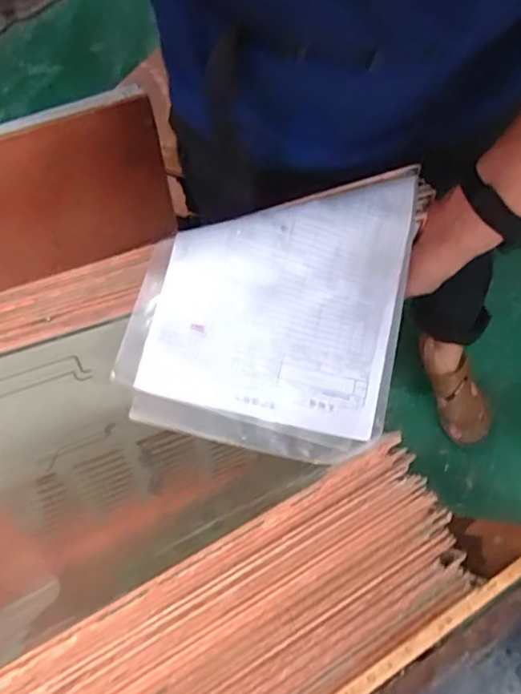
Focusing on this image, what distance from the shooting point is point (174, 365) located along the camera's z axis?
0.471 m

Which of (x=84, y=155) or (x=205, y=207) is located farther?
(x=84, y=155)

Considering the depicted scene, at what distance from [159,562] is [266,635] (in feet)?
1.507

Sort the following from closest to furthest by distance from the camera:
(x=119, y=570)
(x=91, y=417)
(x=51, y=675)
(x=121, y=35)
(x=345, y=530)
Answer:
1. (x=51, y=675)
2. (x=345, y=530)
3. (x=91, y=417)
4. (x=119, y=570)
5. (x=121, y=35)

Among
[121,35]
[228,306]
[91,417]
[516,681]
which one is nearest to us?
[516,681]

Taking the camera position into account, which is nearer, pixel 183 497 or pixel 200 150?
pixel 200 150

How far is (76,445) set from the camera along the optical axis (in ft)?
1.951

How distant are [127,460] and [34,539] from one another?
239 mm

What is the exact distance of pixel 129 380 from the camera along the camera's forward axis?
0.463 meters

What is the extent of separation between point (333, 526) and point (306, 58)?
1.103 feet

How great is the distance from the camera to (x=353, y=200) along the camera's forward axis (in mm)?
517

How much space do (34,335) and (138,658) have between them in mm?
251

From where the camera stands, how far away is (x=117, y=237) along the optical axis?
924mm

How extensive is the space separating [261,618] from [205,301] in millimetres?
247

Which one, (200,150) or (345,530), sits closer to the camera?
(345,530)

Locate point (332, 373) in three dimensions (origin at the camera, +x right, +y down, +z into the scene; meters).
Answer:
(0.064, 0.023, 0.495)

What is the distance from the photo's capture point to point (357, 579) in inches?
15.78

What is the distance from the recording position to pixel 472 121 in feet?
1.822

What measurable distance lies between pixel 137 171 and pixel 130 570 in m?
0.614

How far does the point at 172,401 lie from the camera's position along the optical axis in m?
0.476

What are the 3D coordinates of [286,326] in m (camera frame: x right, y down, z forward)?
(0.023, -0.018, 0.492)

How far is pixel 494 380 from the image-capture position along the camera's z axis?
1297 mm

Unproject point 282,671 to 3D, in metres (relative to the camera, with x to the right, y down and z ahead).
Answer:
(0.015, 0.217, 0.370)
